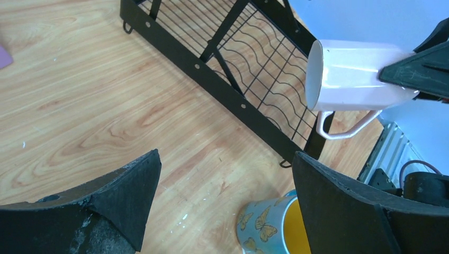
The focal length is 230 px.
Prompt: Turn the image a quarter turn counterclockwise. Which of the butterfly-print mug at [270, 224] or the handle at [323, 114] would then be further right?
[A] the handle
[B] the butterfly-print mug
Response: [B] the butterfly-print mug

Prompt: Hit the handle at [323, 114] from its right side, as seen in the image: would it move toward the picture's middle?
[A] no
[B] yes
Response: [B] yes

